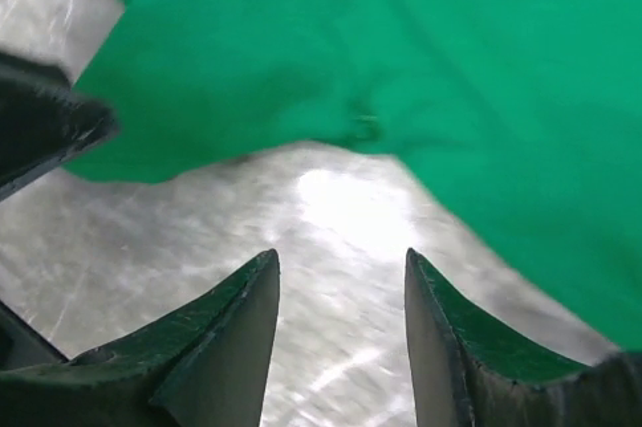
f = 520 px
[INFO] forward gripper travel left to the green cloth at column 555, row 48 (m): 0.092
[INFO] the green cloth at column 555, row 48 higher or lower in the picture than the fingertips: higher
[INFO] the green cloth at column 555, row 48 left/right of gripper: right
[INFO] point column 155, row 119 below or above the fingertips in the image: above
